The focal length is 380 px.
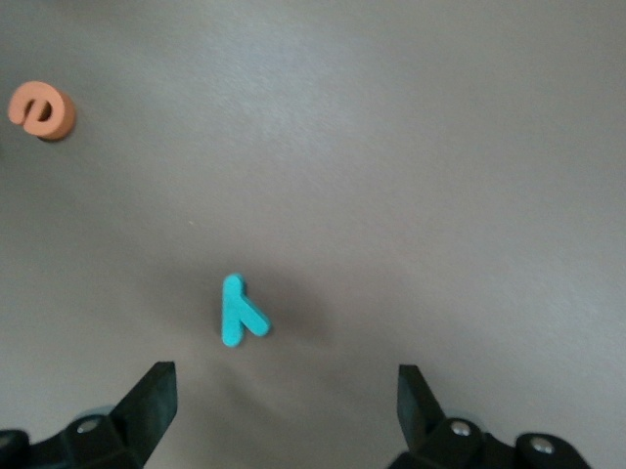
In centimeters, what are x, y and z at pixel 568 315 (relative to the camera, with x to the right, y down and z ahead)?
(12.9, 4.0, 19.1)

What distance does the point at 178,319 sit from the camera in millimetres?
192

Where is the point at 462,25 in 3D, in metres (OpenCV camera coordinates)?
(0.071, -0.102, 0.182)

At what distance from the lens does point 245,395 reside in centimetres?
19.5

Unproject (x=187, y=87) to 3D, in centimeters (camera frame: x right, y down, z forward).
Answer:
(-6.3, -7.3, 18.4)

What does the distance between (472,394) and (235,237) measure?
0.146 m

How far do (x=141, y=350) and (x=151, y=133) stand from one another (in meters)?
0.110

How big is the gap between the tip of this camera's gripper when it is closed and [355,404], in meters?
0.052

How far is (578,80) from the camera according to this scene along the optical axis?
18.3cm

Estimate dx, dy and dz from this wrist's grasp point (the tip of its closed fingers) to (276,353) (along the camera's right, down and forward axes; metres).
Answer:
(-0.009, 0.000, 0.029)

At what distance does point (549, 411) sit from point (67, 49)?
0.303 m

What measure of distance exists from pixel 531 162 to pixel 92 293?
23.0cm

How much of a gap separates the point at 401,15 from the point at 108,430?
0.671ft

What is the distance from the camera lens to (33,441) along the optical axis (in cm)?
19.7

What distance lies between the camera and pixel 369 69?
0.183 m

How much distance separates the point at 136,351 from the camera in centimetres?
19.3

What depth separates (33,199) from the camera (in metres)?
0.187

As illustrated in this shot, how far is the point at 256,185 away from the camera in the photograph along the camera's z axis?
7.37 inches

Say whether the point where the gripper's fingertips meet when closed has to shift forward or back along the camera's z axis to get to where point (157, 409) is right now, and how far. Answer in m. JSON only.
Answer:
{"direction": "back", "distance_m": 0.031}

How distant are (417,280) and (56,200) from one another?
0.608 feet

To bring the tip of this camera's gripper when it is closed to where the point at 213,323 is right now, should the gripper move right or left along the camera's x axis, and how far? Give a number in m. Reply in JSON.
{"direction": "left", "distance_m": 0.041}

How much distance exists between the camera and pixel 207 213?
188 millimetres
